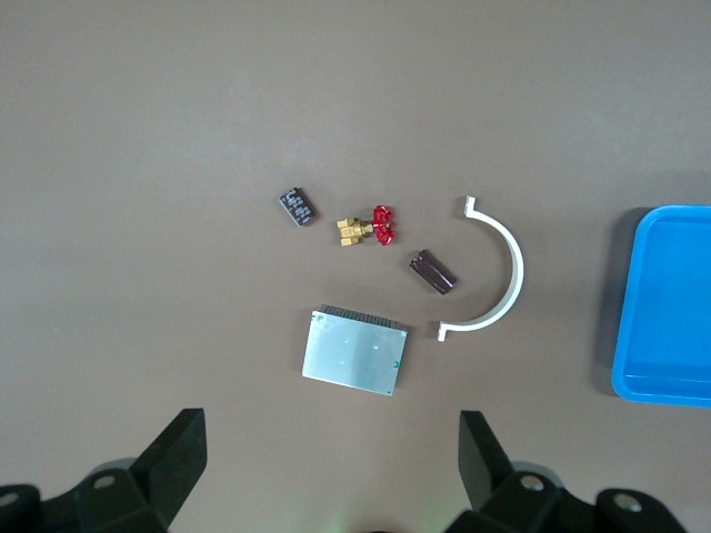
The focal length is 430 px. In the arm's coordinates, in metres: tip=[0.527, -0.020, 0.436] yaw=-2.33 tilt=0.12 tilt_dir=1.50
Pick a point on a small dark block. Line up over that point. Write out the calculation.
Small dark block: at (423, 263)
Spot straight below the gripper: (382, 262)
Error right in the picture ~ 0.055 m
Error up in the picture ~ 0.003 m
Picture right, in the arm's axes = (cos(yaw), sin(yaw)) = (cos(-2.33), sin(-2.33)) = (-0.688, -0.725)
Picture up, in the arm's axes = (-sin(yaw), cos(yaw)) = (0.725, -0.688)
Move = error right * picture right + error up * picture up = 0.055 * (-0.688, -0.725) + 0.003 * (0.725, -0.688) = (-0.036, -0.042) m
Goal = tip + move = (0.527, -0.020) + (-0.036, -0.042) = (0.491, -0.062) m
Distance to move = sqrt((-0.036)**2 + (-0.042)**2) = 0.055 m
Already lined up (within 0.02 m)? 0.055 >= 0.02, so no
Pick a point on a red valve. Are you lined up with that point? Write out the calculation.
Red valve: at (383, 222)
Spot straight below the gripper: (382, 262)
Error right in the picture ~ 0.004 m
Error up in the picture ~ 0.058 m
Picture right, in the arm's axes = (cos(yaw), sin(yaw)) = (cos(-2.33), sin(-2.33)) = (-0.688, -0.725)
Picture up, in the arm's axes = (-sin(yaw), cos(yaw)) = (0.725, -0.688)
Move = error right * picture right + error up * picture up = 0.004 * (-0.688, -0.725) + 0.058 * (0.725, -0.688) = (0.039, -0.043) m
Goal = tip + move = (0.527, -0.020) + (0.039, -0.043) = (0.566, -0.063) m
Distance to move = sqrt(0.039**2 + (-0.043)**2) = 0.058 m
Lined up (within 0.02 m)? 0.058 >= 0.02, so no
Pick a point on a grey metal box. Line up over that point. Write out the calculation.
Grey metal box: at (353, 349)
Spot straight below the gripper: (382, 262)
Error right in the picture ~ -0.038 m
Error up in the picture ~ -0.114 m
Picture right, in the arm's axes = (cos(yaw), sin(yaw)) = (cos(-2.33), sin(-2.33)) = (-0.688, -0.725)
Picture up, in the arm's axes = (-sin(yaw), cos(yaw)) = (0.725, -0.688)
Move = error right * picture right + error up * picture up = -0.038 * (-0.688, -0.725) + (-0.114) * (0.725, -0.688) = (-0.057, 0.106) m
Goal = tip + move = (0.527, -0.020) + (-0.057, 0.106) = (0.470, 0.086) m
Distance to move = sqrt((-0.057)**2 + 0.106**2) = 0.120 m
Already lined up (within 0.02 m)? 0.120 >= 0.02, so no
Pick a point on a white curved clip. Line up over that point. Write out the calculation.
White curved clip: at (487, 319)
Spot straight below the gripper: (382, 262)
Error right in the picture ~ 0.141 m
Error up in the picture ~ -0.073 m
Picture right, in the arm's axes = (cos(yaw), sin(yaw)) = (cos(-2.33), sin(-2.33)) = (-0.688, -0.725)
Picture up, in the arm's axes = (-sin(yaw), cos(yaw)) = (0.725, -0.688)
Move = error right * picture right + error up * picture up = 0.141 * (-0.688, -0.725) + (-0.073) * (0.725, -0.688) = (-0.150, -0.052) m
Goal = tip + move = (0.527, -0.020) + (-0.150, -0.052) = (0.377, -0.072) m
Distance to move = sqrt((-0.150)**2 + (-0.052)**2) = 0.159 m
Already lined up (within 0.02 m)? 0.159 >= 0.02, so no
